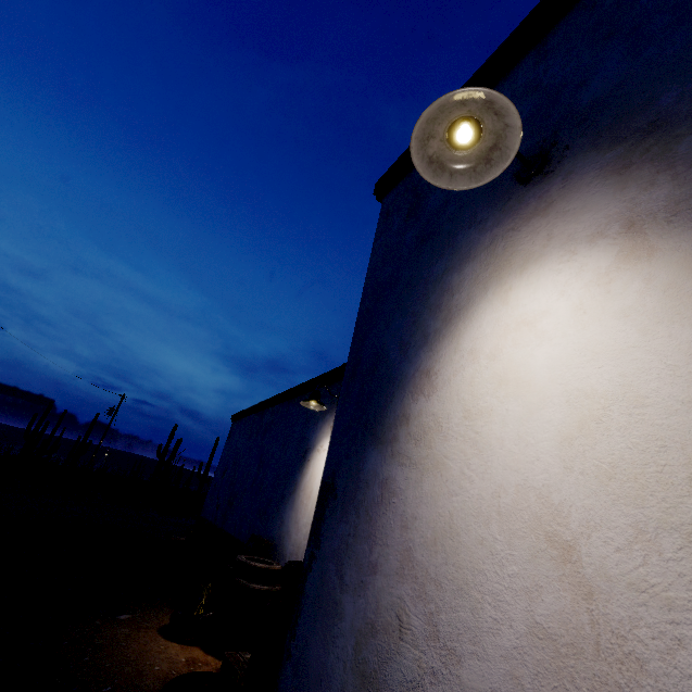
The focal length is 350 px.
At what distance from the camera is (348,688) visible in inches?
60.7

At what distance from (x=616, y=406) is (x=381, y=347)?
152 centimetres

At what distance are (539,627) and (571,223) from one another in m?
1.50

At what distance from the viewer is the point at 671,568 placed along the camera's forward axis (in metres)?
0.85

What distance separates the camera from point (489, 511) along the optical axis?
1.31m

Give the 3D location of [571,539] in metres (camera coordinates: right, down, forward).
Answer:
(0.68, 0.58, 1.05)

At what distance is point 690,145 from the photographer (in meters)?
1.22

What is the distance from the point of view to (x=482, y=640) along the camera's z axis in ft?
3.78

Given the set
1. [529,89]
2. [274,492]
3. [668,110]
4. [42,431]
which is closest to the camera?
[668,110]

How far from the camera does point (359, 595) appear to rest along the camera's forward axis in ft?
5.60

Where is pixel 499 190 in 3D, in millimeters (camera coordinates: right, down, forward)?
(898, -910, 2037)

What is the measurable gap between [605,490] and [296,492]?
234 inches

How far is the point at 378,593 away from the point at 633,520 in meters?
1.13

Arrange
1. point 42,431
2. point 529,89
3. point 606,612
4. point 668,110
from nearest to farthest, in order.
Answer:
point 606,612 → point 668,110 → point 529,89 → point 42,431

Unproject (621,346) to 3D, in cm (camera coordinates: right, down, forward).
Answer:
(91, 0, 115)

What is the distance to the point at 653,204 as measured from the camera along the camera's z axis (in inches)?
48.9

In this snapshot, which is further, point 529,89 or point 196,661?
point 196,661

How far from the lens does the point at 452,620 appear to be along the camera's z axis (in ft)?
4.15

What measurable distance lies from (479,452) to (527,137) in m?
1.81

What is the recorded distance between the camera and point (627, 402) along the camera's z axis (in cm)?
107

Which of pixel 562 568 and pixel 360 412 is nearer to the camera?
pixel 562 568

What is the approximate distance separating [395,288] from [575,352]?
1.52 meters

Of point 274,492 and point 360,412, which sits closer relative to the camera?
point 360,412
